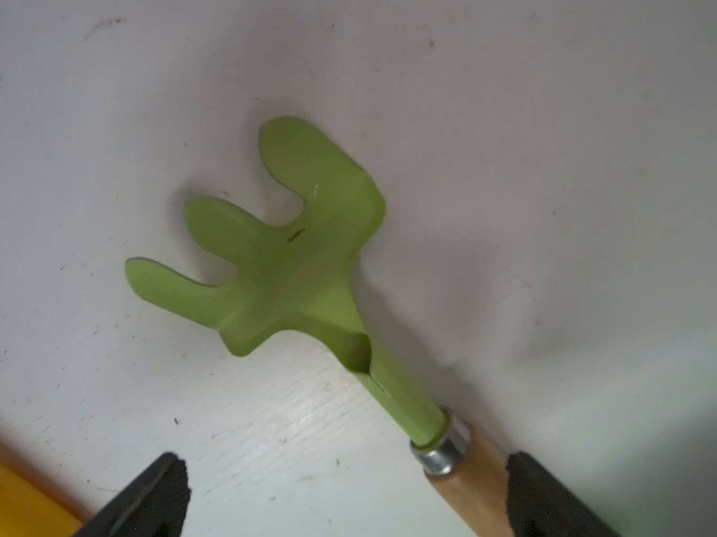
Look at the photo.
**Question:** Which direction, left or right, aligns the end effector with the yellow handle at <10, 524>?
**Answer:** Confirmed: left.

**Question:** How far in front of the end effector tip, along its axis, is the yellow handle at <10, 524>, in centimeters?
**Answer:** 1.7 centimeters from the fingertips.

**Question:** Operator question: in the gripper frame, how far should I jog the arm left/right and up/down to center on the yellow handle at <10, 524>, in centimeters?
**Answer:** It's 12.8 centimeters to the left and 5.5 centimeters down in the gripper's frame.

